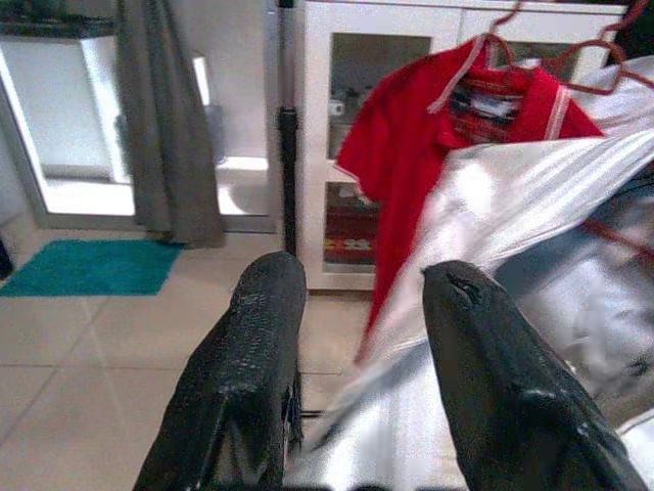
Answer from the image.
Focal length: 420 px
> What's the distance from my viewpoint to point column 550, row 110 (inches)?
19 in
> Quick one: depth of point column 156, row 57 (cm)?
119 cm
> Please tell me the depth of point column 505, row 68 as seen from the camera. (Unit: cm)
52 cm
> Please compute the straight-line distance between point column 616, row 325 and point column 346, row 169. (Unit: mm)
521 mm
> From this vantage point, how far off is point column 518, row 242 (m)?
0.21 m
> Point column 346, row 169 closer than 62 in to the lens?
yes
